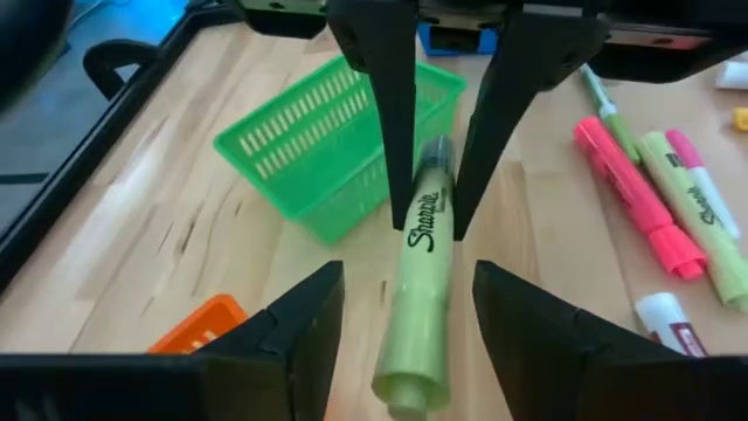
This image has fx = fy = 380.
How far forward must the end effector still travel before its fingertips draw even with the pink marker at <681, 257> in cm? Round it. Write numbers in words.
Eight centimetres.

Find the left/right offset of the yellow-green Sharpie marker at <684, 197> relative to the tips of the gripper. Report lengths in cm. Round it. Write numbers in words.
Seventeen centimetres to the right.

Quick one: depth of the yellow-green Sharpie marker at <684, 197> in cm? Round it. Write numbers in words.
Twenty-two centimetres.

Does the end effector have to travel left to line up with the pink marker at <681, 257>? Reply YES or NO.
NO.

